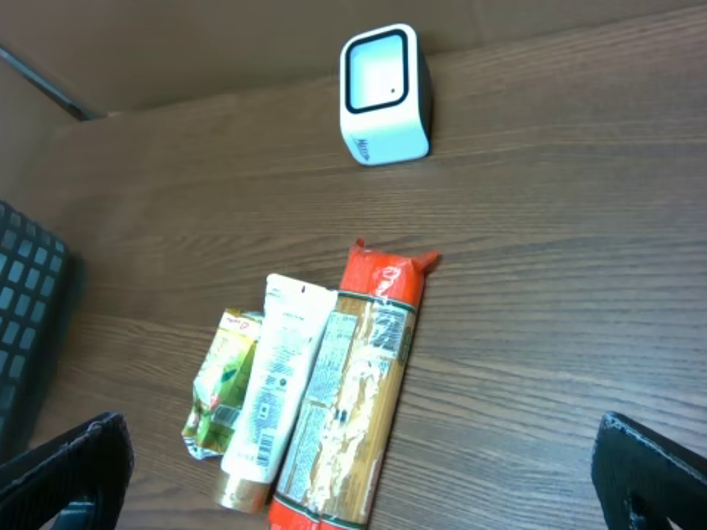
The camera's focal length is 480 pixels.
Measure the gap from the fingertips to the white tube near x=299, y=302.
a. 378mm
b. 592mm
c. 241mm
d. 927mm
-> a
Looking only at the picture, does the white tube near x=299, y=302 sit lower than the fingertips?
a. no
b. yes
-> a
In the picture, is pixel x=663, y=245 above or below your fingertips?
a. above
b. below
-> a
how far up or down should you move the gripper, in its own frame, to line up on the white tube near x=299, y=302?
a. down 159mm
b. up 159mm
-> a
